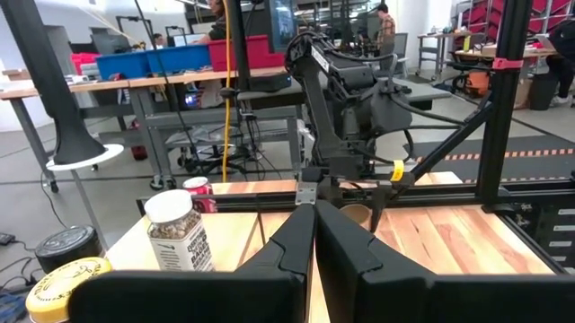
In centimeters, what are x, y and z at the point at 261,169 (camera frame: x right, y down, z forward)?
(-27.1, 4.3, 283.5)

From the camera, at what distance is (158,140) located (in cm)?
253.8

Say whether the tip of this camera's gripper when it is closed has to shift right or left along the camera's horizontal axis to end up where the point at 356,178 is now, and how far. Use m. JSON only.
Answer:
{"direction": "right", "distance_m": 0.101}

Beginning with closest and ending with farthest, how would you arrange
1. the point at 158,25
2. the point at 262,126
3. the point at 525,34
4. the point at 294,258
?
the point at 294,258 → the point at 525,34 → the point at 262,126 → the point at 158,25

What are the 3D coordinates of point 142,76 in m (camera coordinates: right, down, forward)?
(-1.233, -0.737, 2.419)

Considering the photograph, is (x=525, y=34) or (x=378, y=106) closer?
(x=378, y=106)

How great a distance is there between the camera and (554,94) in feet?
13.288

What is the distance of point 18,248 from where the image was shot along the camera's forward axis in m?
2.033

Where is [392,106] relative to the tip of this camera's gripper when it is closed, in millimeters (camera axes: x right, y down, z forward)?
(142, -106, 321)

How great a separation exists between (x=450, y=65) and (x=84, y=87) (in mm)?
4979

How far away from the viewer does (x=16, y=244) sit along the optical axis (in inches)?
81.47

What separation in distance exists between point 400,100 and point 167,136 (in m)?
2.555

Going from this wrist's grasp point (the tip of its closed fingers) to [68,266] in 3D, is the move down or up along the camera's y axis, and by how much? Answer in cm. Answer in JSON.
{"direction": "down", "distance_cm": 5.5}

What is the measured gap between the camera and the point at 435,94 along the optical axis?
1308 mm

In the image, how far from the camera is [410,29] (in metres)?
5.297

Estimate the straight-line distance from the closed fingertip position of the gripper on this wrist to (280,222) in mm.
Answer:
591

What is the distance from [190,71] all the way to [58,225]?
159.6cm

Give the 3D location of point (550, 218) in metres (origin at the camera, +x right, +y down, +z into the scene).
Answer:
(0.668, 0.138, 0.738)

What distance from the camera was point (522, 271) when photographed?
484 millimetres

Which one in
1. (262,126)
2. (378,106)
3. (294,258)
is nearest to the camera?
(294,258)

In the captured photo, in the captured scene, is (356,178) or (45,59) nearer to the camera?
(356,178)

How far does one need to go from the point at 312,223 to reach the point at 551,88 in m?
5.299

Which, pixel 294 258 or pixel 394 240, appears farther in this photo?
pixel 394 240

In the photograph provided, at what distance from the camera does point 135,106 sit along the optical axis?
2382 millimetres

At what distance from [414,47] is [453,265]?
580.9 centimetres

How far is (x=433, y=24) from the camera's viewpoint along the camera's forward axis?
523.6cm

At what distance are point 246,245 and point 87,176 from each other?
3.585 metres
